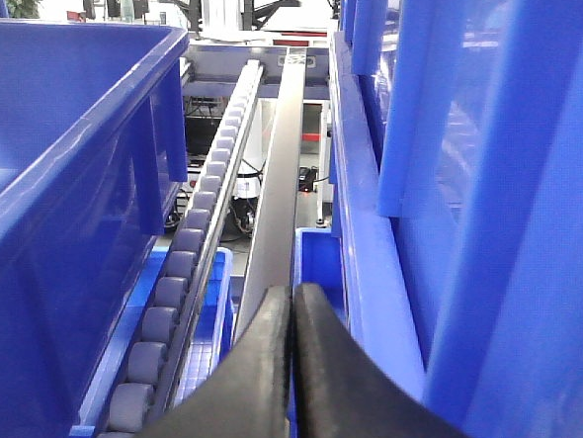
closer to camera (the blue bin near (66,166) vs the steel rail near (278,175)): the blue bin
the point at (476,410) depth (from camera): 0.15 meters
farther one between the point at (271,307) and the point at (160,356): the point at (160,356)
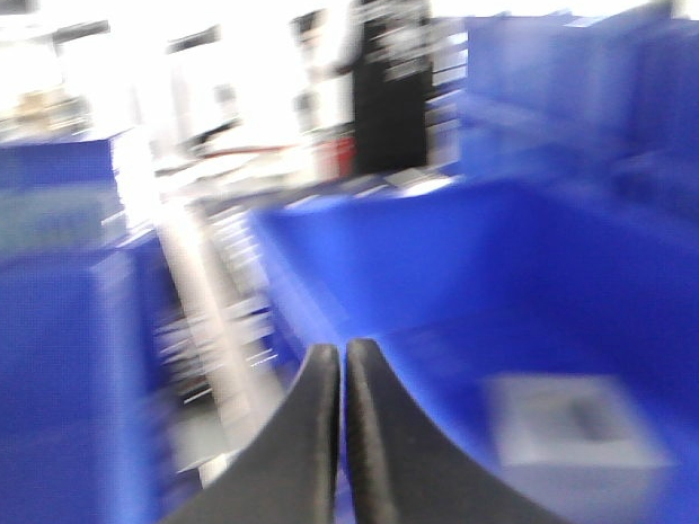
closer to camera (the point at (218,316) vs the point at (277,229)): the point at (277,229)
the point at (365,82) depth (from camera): 1.57 meters
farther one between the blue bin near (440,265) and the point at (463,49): the point at (463,49)
